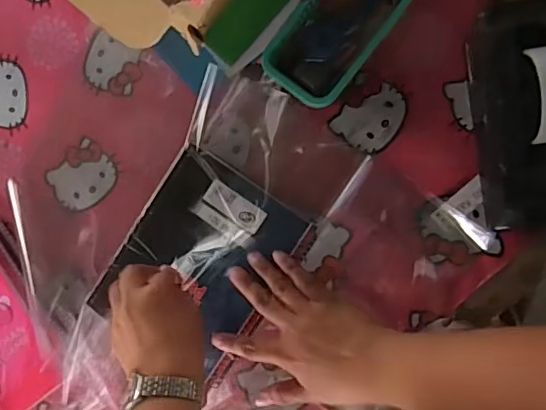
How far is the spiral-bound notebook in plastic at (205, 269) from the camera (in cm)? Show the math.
Endpoints: (209, 152), (101, 316)
Real size ≈ 19.5 cm
Size in pixels = √((209 − 101)² + (316 − 152)²) = 196 px
Focal length ≈ 520 px
Distance = focal length × real size / size in pixels = 520 × 19.5 / 196 = 51.7 cm
